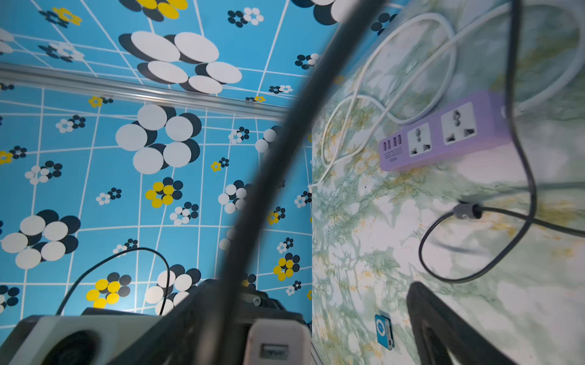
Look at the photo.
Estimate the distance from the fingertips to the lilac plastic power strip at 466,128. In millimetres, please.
222 millimeters
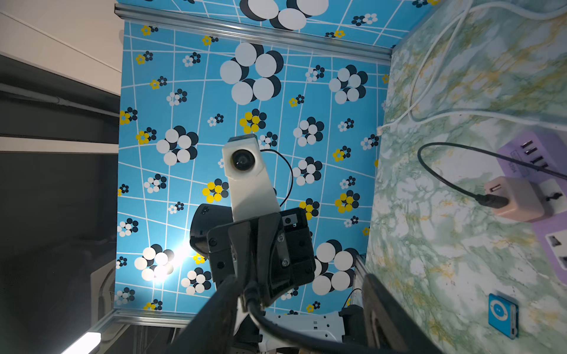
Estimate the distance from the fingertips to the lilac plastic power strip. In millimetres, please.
338 millimeters
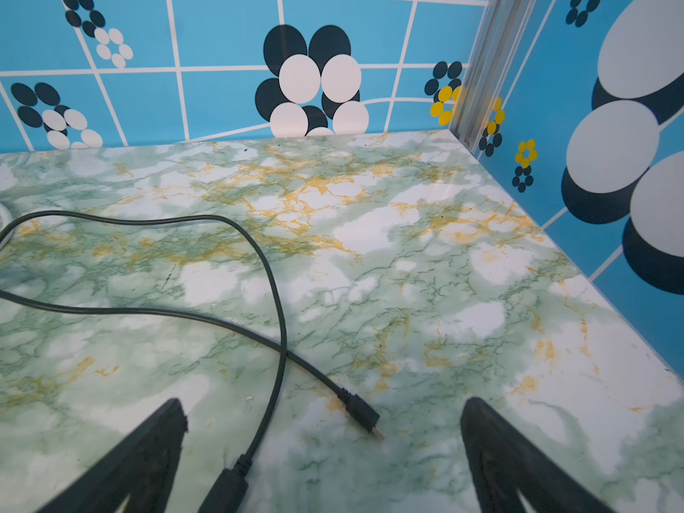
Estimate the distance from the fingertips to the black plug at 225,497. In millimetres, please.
85 millimeters
